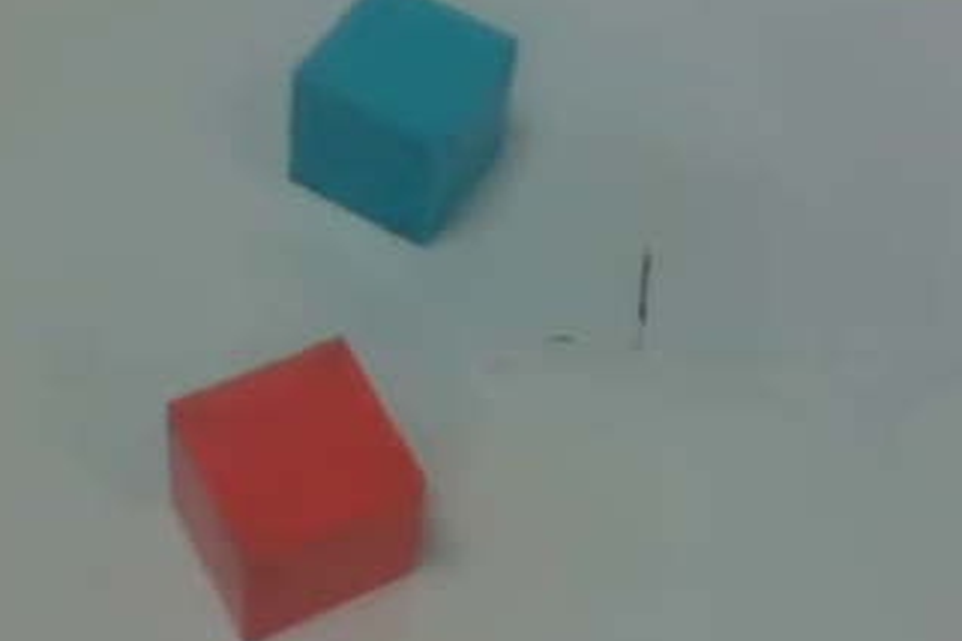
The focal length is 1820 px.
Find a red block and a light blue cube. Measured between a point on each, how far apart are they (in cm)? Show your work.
Red block: pixel (295, 474), depth: about 35.3 cm
Light blue cube: pixel (403, 91), depth: about 41.3 cm
Difference in the image plane: about 8.3 cm
Depth difference = 41.3 - 35.3 = 6.0 cm
Distance = sqrt(difference in the image plane^2 + depth difference^2) = sqrt(8.3^2 + 6.0^2) = 10.2 cm
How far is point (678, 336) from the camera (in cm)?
42.6
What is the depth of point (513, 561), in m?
0.386
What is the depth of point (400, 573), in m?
0.378
